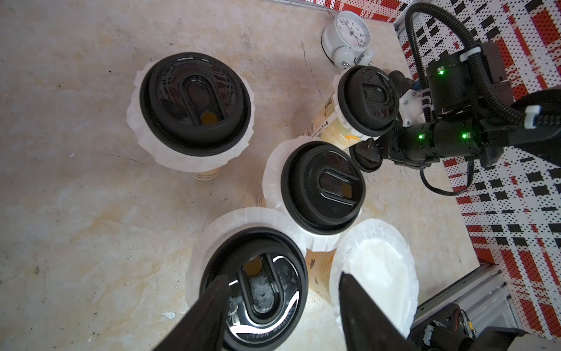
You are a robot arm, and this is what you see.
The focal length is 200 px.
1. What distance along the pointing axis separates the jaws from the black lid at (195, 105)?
105 millimetres
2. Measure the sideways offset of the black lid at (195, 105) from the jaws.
71 millimetres to the left
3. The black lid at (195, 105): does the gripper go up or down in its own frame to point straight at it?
up
